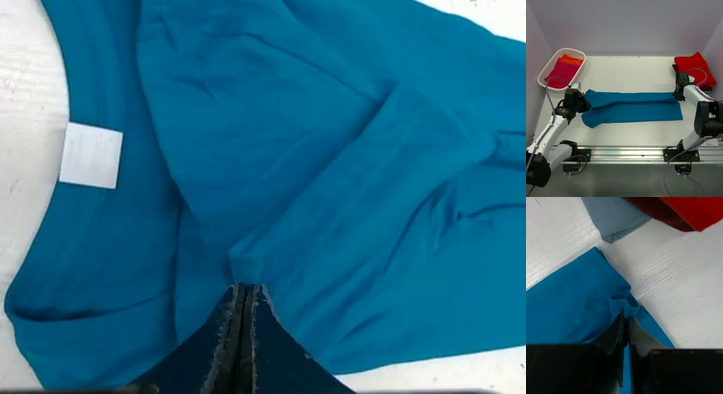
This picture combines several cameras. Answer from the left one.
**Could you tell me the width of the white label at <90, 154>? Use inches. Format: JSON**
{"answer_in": 0.9}

